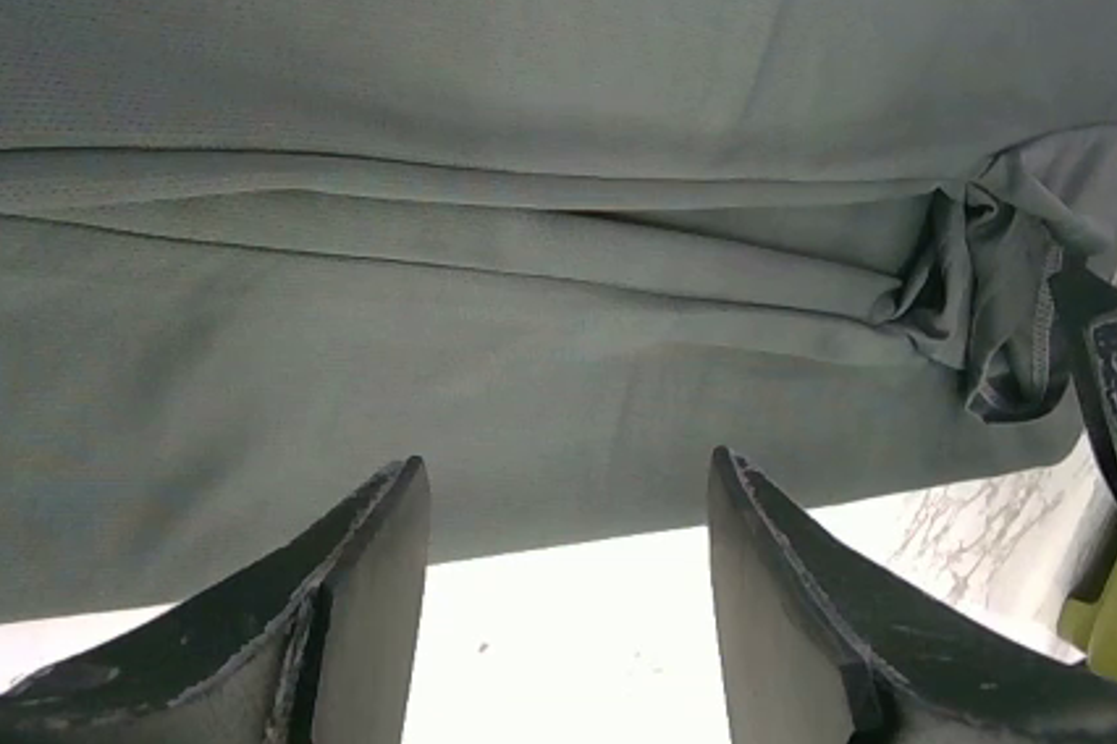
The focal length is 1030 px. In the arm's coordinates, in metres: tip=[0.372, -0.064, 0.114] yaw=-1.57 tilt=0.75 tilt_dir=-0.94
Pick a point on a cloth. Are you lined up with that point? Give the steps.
Cloth: pixel (247, 106)
Spot straight below the gripper: (285, 268)
Error right in the image ~ -0.002 m
Error up in the image ~ 0.035 m
Image right, in the arm's axes = (cos(yaw), sin(yaw)) = (cos(-1.57), sin(-1.57)) = (0.001, -1.000)
Image up, in the arm's axes = (-sin(yaw), cos(yaw)) = (1.000, 0.001)
Move = error right * image right + error up * image up = -0.002 * (0.001, -1.000) + 0.035 * (1.000, 0.001) = (0.035, 0.002) m
New position = tip + move = (0.372, -0.064) + (0.035, 0.002) = (0.407, -0.062) m
Length of the move = sqrt(0.035**2 + 0.002**2) = 0.035 m
Lined up (within 0.02 m)? 0.035 >= 0.02, so no
